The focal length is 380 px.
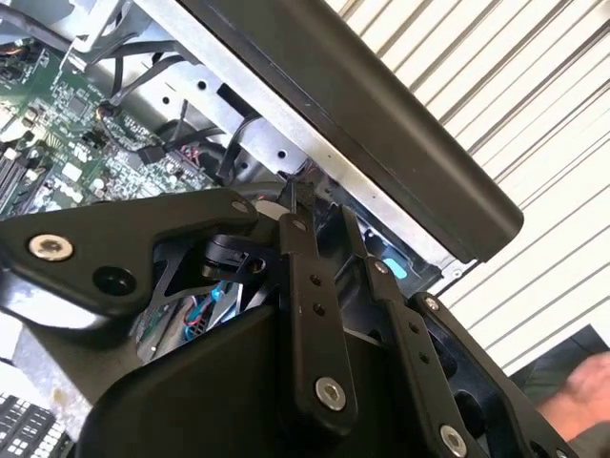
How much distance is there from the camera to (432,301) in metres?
0.116

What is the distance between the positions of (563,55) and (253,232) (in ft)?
1.061

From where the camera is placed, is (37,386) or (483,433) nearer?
(37,386)

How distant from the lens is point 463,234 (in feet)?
0.587

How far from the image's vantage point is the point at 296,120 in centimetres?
15.7

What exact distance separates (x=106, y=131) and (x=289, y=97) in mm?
217

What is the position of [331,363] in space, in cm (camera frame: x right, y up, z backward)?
(0.5, -2.5, -7.0)

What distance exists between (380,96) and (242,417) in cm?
13.2

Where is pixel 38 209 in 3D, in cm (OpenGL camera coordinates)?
(-23.5, 1.7, -33.1)

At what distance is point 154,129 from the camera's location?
31.6 centimetres

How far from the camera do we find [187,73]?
21.4 cm

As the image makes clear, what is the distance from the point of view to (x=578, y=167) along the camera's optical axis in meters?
0.337

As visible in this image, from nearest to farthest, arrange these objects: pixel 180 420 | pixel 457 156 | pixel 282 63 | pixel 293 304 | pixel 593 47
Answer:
pixel 180 420, pixel 293 304, pixel 282 63, pixel 457 156, pixel 593 47

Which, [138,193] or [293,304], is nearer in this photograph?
[293,304]

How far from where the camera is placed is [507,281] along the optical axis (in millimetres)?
387

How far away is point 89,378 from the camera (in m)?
0.060

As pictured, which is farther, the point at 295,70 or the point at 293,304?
the point at 295,70

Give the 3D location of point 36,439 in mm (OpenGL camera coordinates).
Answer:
(-253, -200, -354)

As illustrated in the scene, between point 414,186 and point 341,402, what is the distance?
124 mm

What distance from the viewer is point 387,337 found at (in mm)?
90

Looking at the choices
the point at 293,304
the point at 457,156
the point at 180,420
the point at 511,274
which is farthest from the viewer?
the point at 511,274

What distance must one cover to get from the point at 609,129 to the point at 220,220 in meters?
0.371

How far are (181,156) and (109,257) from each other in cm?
25.6
